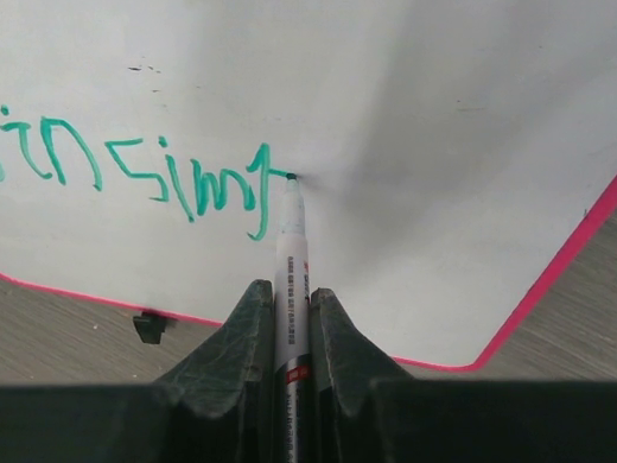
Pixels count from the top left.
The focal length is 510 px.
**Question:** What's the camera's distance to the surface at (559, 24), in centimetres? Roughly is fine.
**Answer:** It's roughly 12 cm from the lens.

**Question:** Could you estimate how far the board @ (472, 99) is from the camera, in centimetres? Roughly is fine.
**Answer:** It's roughly 14 cm from the lens.

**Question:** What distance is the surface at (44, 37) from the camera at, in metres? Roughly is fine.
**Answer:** It's about 0.16 m away.

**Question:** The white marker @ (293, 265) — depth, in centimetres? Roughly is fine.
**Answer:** The white marker @ (293, 265) sits about 14 cm away.

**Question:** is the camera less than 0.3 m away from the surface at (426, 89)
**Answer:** Yes.

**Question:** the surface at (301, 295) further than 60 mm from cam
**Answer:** Yes.

